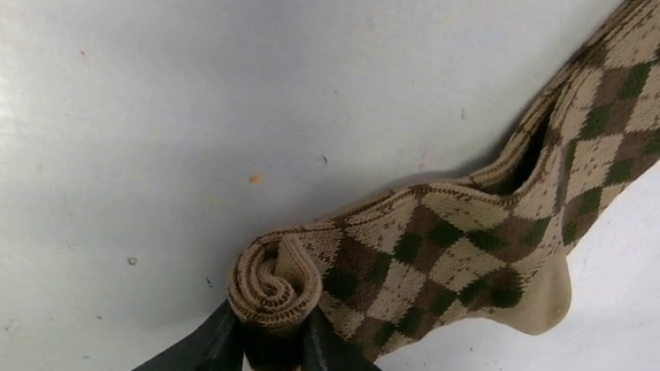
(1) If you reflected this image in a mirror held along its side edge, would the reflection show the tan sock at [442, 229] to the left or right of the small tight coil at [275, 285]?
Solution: left
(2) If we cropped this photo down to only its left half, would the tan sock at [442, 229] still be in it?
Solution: no
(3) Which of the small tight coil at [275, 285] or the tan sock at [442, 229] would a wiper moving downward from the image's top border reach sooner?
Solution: the tan sock
